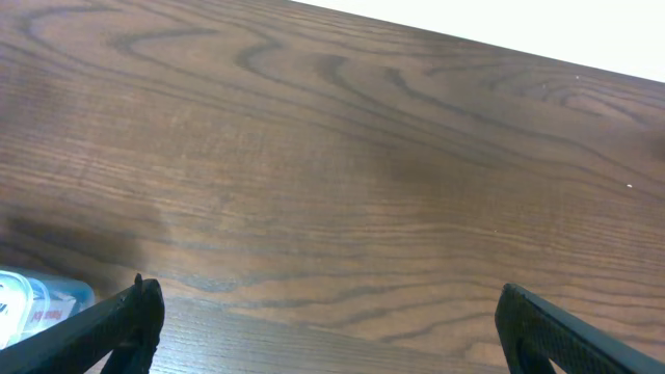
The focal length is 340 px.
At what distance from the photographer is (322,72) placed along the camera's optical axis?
38.0 centimetres

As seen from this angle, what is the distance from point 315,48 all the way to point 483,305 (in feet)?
1.073

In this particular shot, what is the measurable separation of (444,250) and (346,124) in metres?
0.166

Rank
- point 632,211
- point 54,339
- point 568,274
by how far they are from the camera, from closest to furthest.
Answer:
1. point 54,339
2. point 568,274
3. point 632,211

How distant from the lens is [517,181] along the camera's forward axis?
0.364 metres

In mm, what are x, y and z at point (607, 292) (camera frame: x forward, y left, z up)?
(338, -282, -108)

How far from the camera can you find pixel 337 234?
0.332 metres

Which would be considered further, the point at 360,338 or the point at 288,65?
the point at 288,65

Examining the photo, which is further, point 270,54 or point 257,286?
point 270,54

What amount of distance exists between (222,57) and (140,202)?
0.584 feet

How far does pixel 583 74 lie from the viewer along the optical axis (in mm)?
410

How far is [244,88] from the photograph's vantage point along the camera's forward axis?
0.366 m

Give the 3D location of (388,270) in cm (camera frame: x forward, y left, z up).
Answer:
(32.7, -5.7, -8.2)

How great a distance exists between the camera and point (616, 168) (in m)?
0.379

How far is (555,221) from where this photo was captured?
0.355m

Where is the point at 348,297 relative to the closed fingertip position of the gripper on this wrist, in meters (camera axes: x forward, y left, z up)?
(0.222, -0.018, -0.071)

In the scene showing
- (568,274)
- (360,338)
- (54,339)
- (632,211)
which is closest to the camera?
(54,339)

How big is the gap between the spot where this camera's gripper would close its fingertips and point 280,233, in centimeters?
23.8

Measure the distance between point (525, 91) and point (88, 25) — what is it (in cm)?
50.4

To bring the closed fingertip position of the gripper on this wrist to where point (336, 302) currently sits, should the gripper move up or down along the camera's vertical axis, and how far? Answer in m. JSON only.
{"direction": "down", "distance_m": 0.075}

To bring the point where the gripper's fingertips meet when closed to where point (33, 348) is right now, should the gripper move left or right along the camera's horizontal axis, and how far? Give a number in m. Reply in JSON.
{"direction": "left", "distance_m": 0.052}

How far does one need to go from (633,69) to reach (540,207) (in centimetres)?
22.6

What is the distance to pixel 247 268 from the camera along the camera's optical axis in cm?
31.6

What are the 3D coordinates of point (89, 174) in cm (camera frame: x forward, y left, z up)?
(32.7, 23.5, 1.1)

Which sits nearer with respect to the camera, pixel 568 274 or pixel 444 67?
pixel 568 274

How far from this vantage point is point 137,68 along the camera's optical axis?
36.2 cm

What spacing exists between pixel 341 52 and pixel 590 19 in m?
0.267
